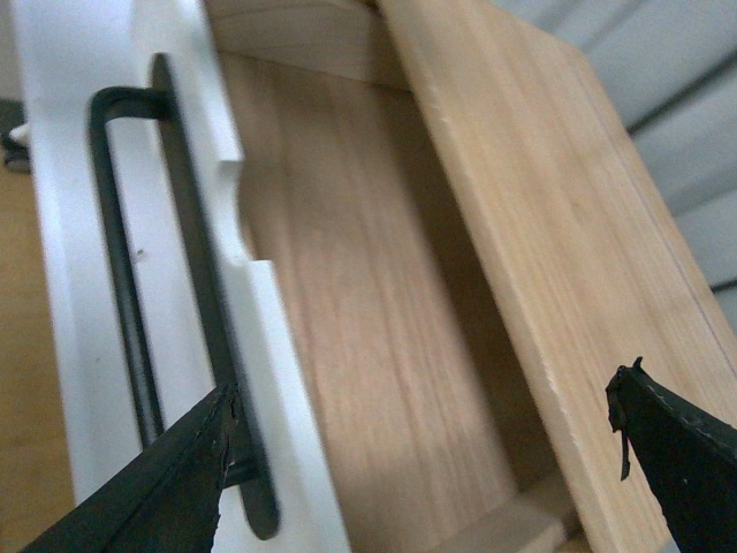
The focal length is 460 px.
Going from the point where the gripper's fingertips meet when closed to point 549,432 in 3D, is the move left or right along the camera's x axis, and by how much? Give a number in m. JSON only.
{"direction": "right", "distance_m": 0.067}

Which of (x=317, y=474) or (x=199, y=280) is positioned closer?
(x=317, y=474)

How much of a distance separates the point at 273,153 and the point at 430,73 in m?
0.10

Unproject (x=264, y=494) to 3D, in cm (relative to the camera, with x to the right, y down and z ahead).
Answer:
(-3.4, 6.9, 14.7)

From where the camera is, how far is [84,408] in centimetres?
27.5

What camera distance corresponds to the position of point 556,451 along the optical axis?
7.35 inches

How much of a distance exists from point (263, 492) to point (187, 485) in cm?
7.7

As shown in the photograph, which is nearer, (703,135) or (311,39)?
(311,39)

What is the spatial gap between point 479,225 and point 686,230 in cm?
29.8

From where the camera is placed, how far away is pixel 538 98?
1.059 feet

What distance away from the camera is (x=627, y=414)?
9.6 centimetres

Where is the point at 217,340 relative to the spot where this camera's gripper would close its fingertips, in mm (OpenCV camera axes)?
(-62, -2, 62)

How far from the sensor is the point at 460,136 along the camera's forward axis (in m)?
0.23

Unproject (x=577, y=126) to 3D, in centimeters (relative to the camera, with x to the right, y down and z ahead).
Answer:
(15.7, -11.8, 34.4)

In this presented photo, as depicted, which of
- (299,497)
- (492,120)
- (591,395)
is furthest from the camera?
(492,120)

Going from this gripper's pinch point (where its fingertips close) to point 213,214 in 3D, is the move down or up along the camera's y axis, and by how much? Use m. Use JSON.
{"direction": "up", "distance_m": 0.047}

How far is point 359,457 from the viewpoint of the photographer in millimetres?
219

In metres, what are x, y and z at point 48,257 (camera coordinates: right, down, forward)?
(-0.211, -0.016, 0.299)

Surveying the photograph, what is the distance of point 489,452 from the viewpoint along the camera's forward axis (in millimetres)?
263

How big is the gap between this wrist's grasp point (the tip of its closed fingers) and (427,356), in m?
0.17

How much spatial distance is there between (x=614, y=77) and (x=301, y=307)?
39.9 cm

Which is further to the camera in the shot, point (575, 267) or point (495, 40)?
point (495, 40)

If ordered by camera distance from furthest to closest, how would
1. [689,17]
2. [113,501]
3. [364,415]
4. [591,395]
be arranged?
[689,17], [364,415], [591,395], [113,501]

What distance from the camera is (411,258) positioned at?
29.7 cm

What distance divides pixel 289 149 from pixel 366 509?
0.20m

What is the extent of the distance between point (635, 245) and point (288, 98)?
0.25 m

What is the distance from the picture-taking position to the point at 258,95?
0.28m
